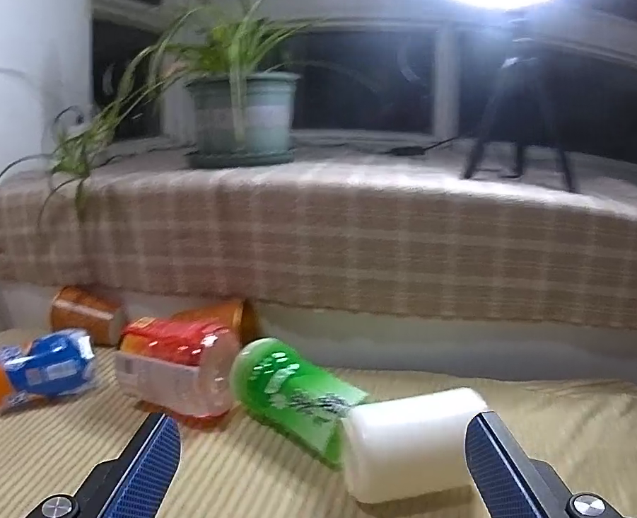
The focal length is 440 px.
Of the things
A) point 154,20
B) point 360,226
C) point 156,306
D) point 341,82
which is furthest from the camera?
point 341,82

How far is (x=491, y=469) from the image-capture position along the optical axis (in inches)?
3.50

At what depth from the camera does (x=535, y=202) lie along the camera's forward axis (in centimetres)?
37.5

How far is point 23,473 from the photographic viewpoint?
0.272 m

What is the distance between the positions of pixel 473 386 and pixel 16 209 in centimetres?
61.0

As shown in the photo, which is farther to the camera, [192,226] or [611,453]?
[192,226]

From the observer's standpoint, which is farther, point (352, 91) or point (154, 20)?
point (352, 91)

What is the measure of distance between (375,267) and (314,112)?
2.829 ft

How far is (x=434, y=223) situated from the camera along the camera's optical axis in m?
0.399

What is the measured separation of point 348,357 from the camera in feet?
1.511

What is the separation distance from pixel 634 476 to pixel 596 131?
1.077 m

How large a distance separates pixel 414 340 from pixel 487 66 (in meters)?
0.889

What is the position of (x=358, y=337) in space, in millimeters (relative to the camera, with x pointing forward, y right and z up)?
(451, 42, -82)

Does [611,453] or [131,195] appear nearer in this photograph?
[611,453]

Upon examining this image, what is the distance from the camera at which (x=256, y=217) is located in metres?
0.432

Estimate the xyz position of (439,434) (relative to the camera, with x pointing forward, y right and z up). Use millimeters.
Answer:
(256, 78, -111)

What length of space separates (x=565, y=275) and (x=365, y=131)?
862 millimetres

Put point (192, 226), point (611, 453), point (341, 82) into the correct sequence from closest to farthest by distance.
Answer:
point (611, 453)
point (192, 226)
point (341, 82)

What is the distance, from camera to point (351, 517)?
0.260 metres

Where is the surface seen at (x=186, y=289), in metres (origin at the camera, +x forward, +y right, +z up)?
(0.473, -0.148, -0.033)

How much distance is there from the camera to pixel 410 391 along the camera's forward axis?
1.345 feet

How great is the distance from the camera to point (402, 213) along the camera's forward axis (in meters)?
0.402

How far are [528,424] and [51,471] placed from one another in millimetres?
418
